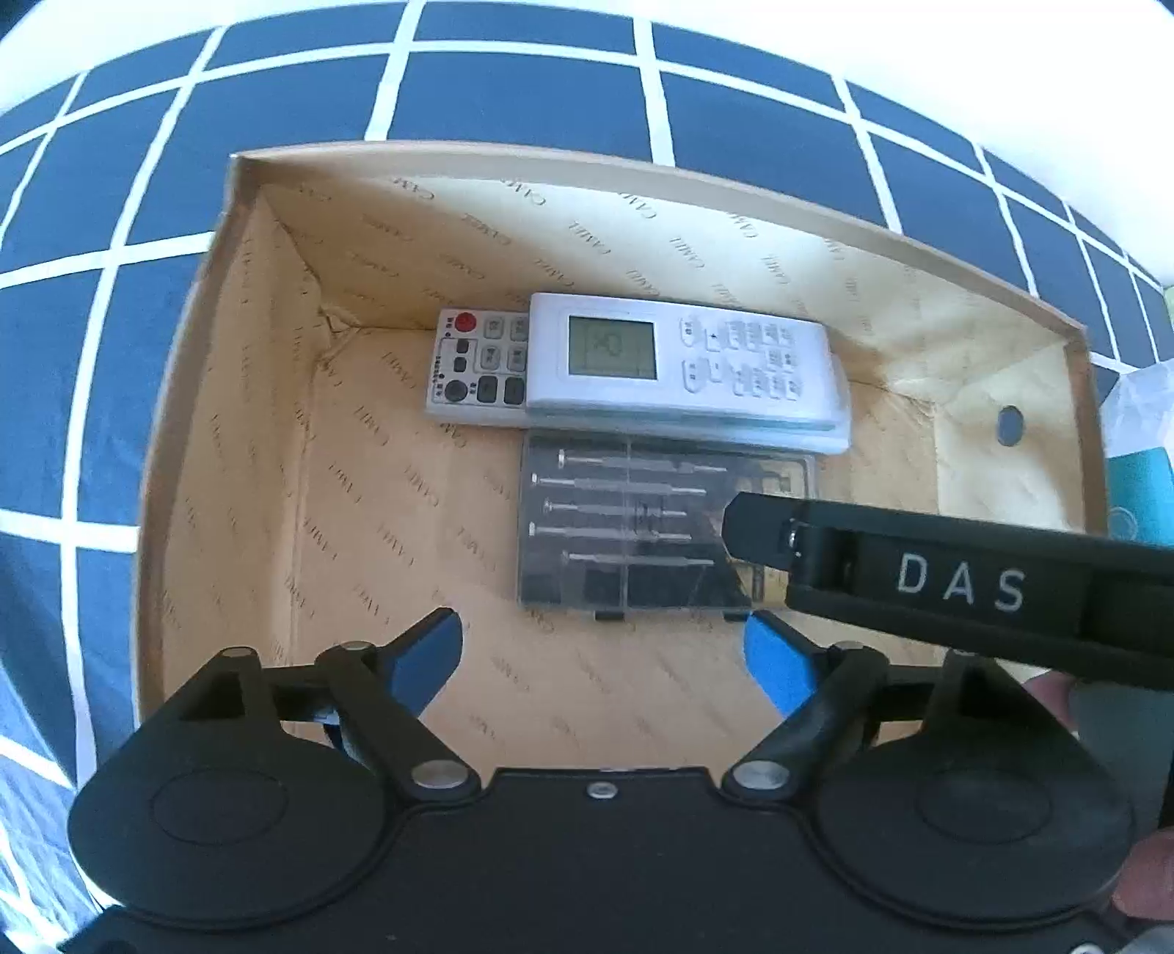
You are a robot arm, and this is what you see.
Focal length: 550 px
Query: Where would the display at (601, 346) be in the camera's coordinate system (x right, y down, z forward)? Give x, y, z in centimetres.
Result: [0.0, -4.9, 18.7]
